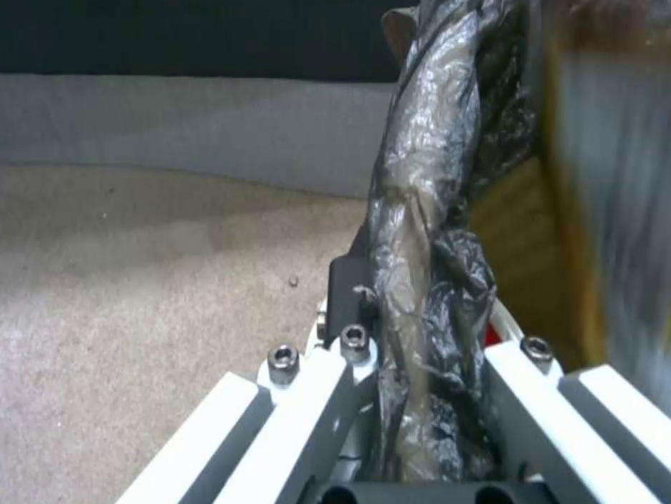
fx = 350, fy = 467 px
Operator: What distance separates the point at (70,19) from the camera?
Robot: 0.383 metres
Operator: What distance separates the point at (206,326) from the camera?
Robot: 0.447 metres
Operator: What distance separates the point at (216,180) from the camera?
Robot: 0.592 metres
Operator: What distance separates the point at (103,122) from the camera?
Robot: 0.506 metres
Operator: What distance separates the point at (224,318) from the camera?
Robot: 0.455 metres
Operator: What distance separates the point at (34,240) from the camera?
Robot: 0.489 metres
